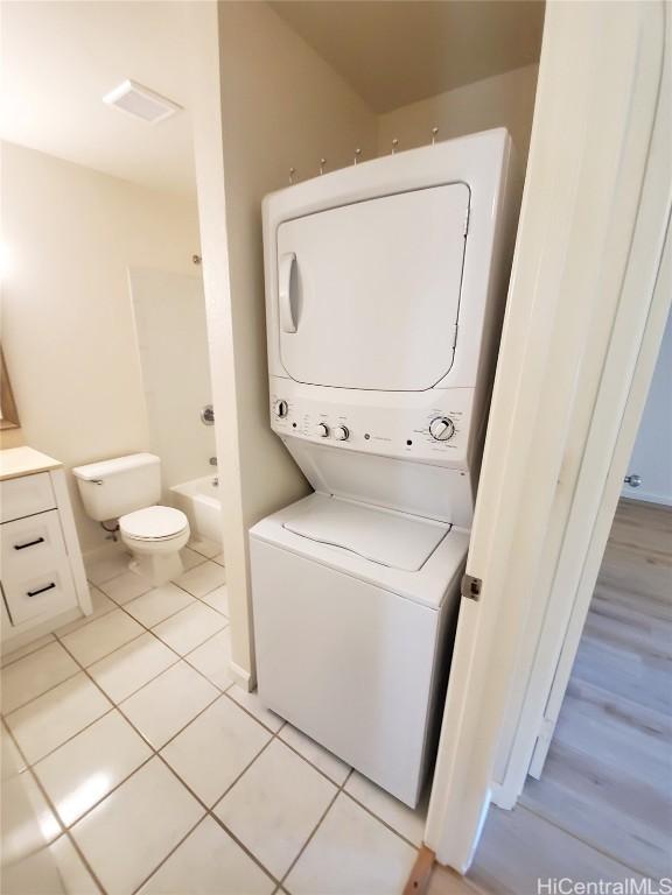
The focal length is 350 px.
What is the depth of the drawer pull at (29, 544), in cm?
165.2
